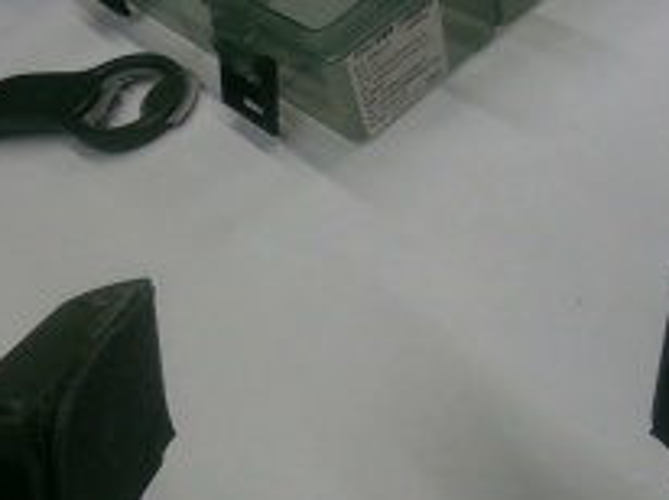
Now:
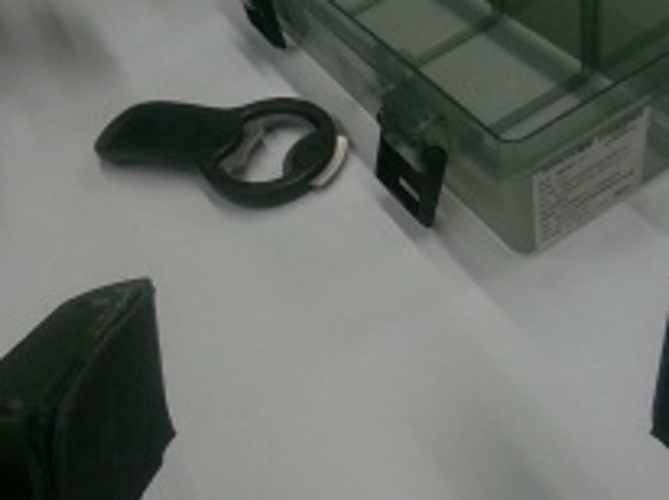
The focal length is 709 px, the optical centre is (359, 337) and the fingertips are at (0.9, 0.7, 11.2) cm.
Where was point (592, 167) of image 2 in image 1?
[399, 53]
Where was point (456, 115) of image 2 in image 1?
[274, 21]
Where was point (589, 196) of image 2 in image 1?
[404, 82]
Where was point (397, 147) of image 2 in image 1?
[234, 67]
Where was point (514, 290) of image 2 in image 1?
[355, 173]
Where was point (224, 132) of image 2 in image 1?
[82, 89]
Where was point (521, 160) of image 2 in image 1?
[332, 47]
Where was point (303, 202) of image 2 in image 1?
[163, 139]
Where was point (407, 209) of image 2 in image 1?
[256, 125]
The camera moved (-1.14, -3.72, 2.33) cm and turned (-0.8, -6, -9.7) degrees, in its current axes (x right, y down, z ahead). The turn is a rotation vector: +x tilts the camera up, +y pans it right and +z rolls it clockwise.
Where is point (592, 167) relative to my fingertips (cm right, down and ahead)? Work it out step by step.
Same point in image 1: (399, 53)
Lens distortion: small
Without the rotation = (399, 53) rotated by (0.8, 6, 9.7) degrees = (524, 54)
Disparity in y = 54 - 167 = -113 px
Pixels from centre = 54 - 337 = -283 px
Depth = (focal length · move down - pixels from centre · move ahead) / disparity = (709 · (-3.72) - (-283) · 2.33) / (-113) = (-2637.48 - (-659.39)) / (-113) = -1978.09 / (-113) = 17.5 cm
Right of the camera = (x - centre x) · depth / focal length = (592 - 359) · 17.5 / 709 = 5.8 cm
Down from the camera = (y - centre y) · depth / focal length = (167 - 337) · 17.5 / 709 = -4.2 cm
Offset = (right, down, depth) - fingertips = (5.8, -4.2, 17.5) - (0.9, 0.7, 11.2) = (4.9, -4.9, 6.3) cm
Would closing now pinch that exact spot? no
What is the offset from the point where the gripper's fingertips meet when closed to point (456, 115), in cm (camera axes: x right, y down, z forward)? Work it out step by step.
Same point in image 1: (274, 21)
Lens distortion: small
Without the rotation = (274, 21) rotated by (0.8, 6, 9.7) degrees = (403, 7)
Disparity in y = 7 - 115 = -108 px
Pixels from centre = 7 - 337 = -330 px
Depth = (focal length · move down - pixels from centre · move ahead) / disparity = (709 · (-3.72) - (-330) · 2.33) / (-108) = (-2637.48 - (-768.9)) / (-108) = -1868.58 / (-108) = 17.3 cm
Right of the camera = (x - centre x) · depth / focal length = (456 - 359) · 17.3 / 709 = 2.4 cm
Down from the camera = (y - centre y) · depth / focal length = (115 - 337) · 17.3 / 709 = -5.4 cm
Offset = (right, down, depth) - fingertips = (2.4, -5.4, 17.3) - (0.9, 0.7, 11.2) = (1.5, -6.1, 6.1) cm
Would closing now pinch that exact spot? no
